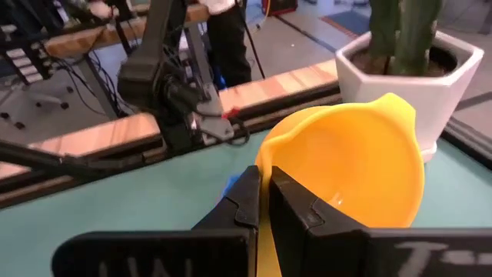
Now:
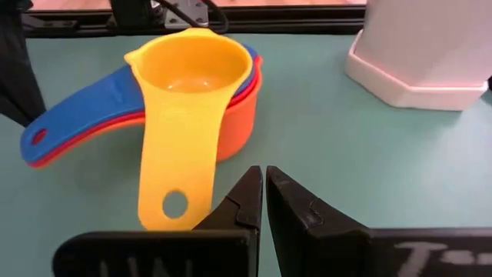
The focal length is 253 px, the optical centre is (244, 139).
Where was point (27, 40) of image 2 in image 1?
[109, 177]
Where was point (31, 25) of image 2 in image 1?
[113, 168]
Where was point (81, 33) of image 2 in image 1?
[147, 162]
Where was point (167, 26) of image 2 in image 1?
[206, 143]
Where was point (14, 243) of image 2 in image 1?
out of view
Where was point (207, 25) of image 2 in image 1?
[233, 136]
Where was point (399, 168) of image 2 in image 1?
hidden
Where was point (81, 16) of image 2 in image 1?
[139, 146]
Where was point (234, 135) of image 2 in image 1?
hidden
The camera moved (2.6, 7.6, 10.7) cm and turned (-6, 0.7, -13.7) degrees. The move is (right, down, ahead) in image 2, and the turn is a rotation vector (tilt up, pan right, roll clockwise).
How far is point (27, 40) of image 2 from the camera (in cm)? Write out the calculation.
In image 1: (109, 177)
Lens distortion: small
Without the rotation = (109, 177) rotated by (6, -0.7, 13.7) degrees = (103, 117)
Parallax in y = 117 - 40 = 77 px
Pixels from centre = 117 - 139 = -22 px
Depth = (focal length × move down - pixels from centre × move ahead) / parallax = (253 × 7.6 - (-22) × 10.7) / 77 = (1922.8 - (-235.4)) / 77 = 2158.2 / 77 = 28.0 cm
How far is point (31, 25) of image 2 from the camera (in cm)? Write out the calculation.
In image 1: (113, 168)
Lens distortion: small
Without the rotation = (113, 168) rotated by (6, -0.7, 13.7) degrees = (109, 109)
Parallax in y = 109 - 25 = 84 px
Pixels from centre = 109 - 139 = -30 px
Depth = (focal length × move down - pixels from centre × move ahead) / parallax = (253 × 7.6 - (-30) × 10.7) / 84 = (1922.8 - (-321)) / 84 = 2243.8 / 84 = 26.7 cm
